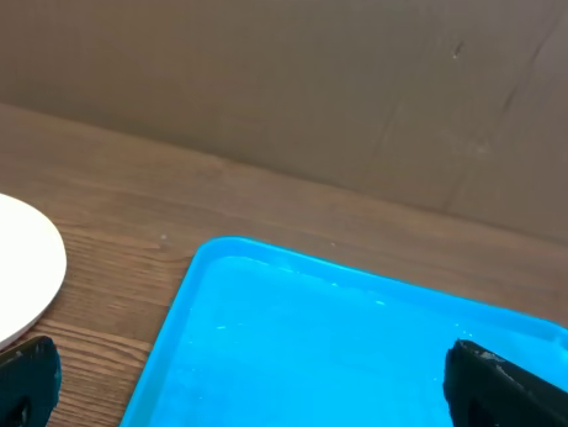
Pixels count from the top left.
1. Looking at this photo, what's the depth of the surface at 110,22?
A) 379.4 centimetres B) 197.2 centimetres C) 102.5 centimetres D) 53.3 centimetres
D
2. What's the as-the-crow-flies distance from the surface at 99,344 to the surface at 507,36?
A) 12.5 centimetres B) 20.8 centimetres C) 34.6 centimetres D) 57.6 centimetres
D
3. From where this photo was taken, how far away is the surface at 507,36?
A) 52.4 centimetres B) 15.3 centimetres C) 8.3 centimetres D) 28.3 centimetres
A
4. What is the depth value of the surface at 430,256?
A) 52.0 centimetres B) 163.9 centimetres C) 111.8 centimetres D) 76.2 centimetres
A
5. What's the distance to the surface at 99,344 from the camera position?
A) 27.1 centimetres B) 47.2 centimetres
A
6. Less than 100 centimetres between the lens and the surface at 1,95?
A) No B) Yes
B
